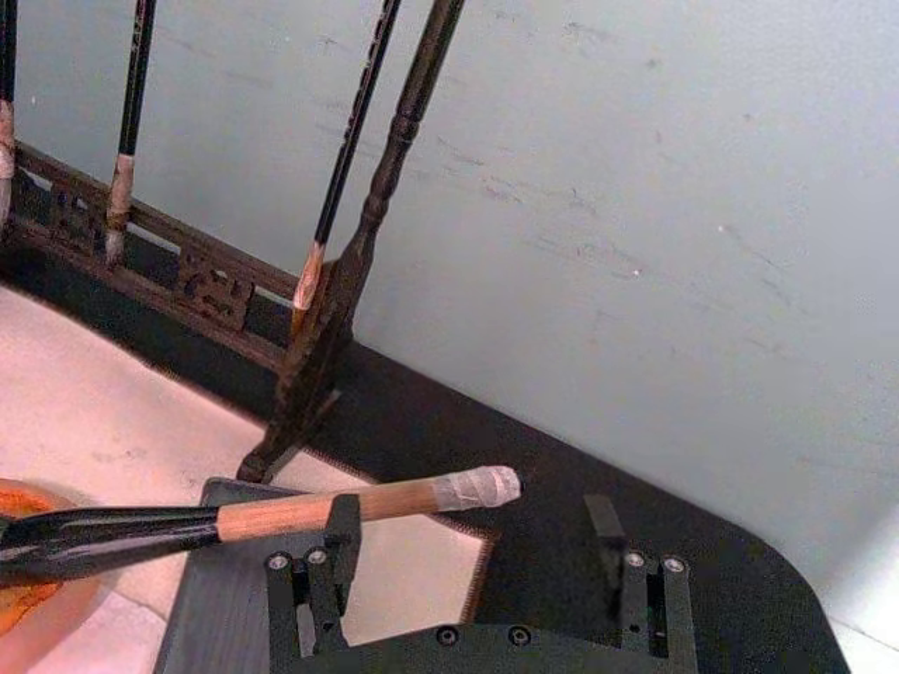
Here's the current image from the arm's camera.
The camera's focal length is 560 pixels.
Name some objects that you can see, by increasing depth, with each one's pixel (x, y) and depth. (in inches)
1. large calligraphy brush: [72, 544], 7.3 in
2. orange and white bowl: [34, 619], 8.2 in
3. large calligraphy brush: [308, 282], 11.2 in
4. large calligraphy brush: [118, 204], 11.9 in
5. white felt mat: [83, 419], 12.0 in
6. dark wooden brush rack: [229, 296], 12.5 in

